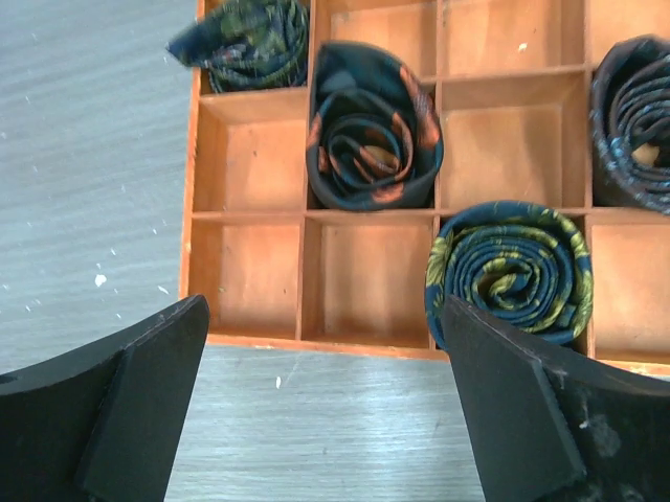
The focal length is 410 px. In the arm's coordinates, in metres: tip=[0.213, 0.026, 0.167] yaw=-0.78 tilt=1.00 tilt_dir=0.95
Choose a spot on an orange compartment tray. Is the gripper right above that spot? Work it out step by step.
Orange compartment tray: pixel (252, 110)
Where the gripper would land: (377, 302)
Gap right in the image ≈ -0.087 m
Gap up in the image ≈ 0.142 m
Image right, in the arm's axes = (cos(yaw), sin(yaw)) = (cos(-0.78), sin(-0.78)) = (0.711, -0.703)
Image up, in the arm's axes = (-sin(yaw), cos(yaw)) = (0.703, 0.711)
Move = gap right × image right + gap up × image up = -0.087 × (0.711, -0.703) + 0.142 × (0.703, 0.711) = (0.038, 0.162) m
Goal = tip + move = (0.213, 0.026) + (0.038, 0.162) = (0.251, 0.188) m
Length of the move = √(0.038² + 0.162²) = 0.166 m
Lined up (within 0.02 m)? 0.166 ≥ 0.02, so no
